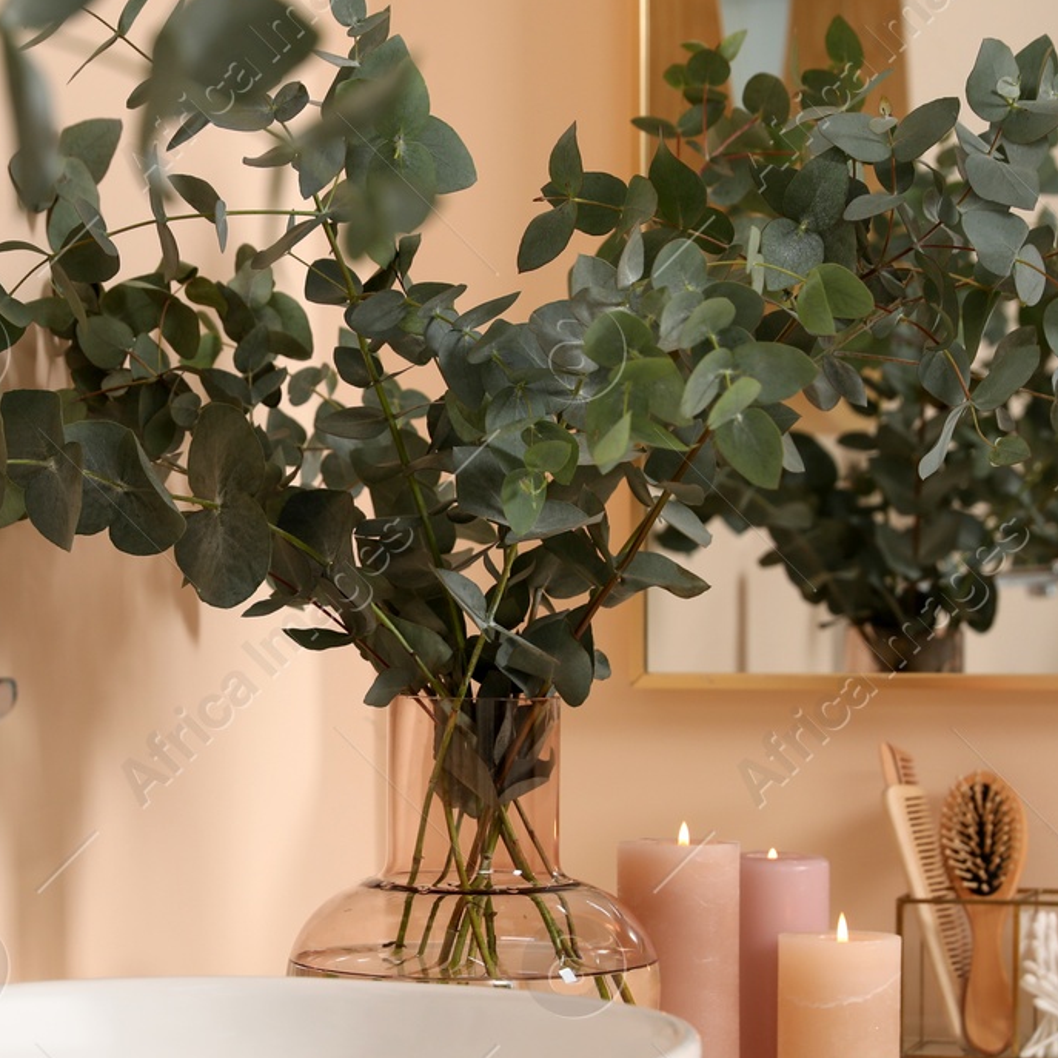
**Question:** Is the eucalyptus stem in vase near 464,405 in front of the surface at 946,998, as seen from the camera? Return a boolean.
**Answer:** True

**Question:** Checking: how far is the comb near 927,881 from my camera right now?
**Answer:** 172 cm

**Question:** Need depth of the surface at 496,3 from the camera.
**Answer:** 192 cm

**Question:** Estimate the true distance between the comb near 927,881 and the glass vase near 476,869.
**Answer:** 38 cm

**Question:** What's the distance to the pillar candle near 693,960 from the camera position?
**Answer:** 155 cm

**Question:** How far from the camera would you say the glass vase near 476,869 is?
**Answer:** 146 cm

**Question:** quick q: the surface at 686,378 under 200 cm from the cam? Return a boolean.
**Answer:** True

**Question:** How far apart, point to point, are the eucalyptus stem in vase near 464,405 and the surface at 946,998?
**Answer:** 52 cm

